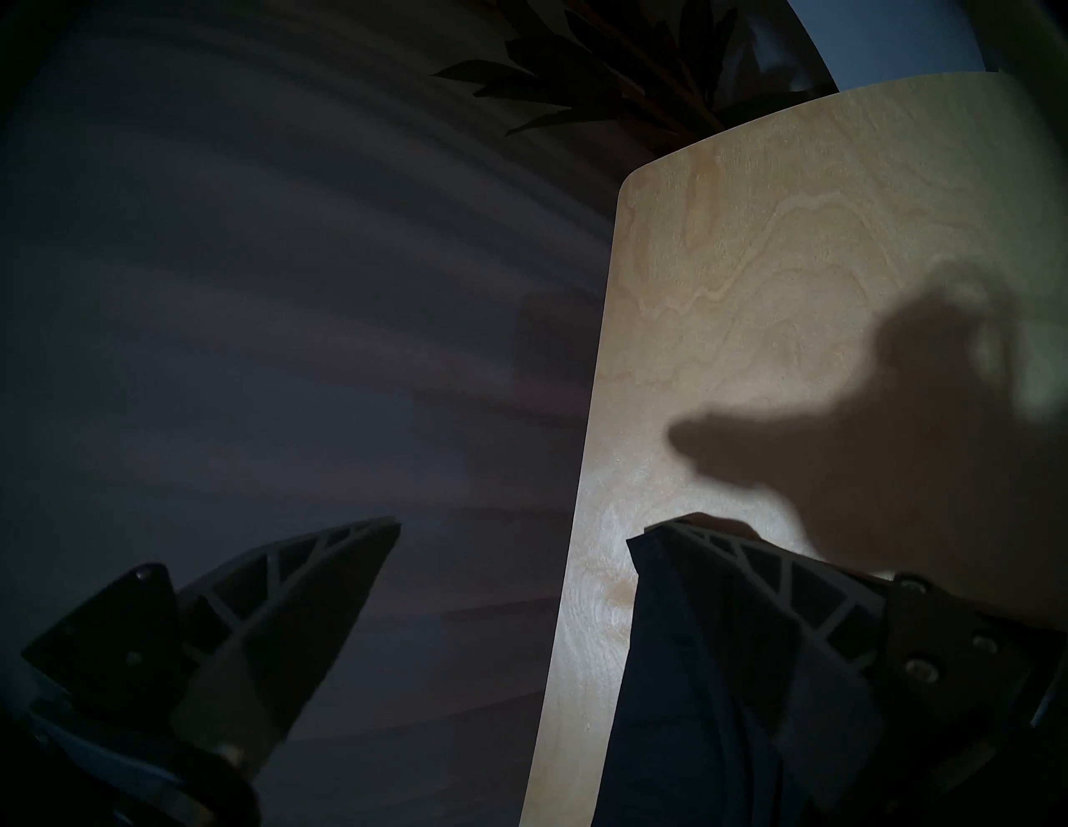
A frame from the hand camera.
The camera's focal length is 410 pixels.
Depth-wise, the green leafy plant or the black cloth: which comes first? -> Going with the black cloth.
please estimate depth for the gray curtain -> I'd estimate 590 millimetres.
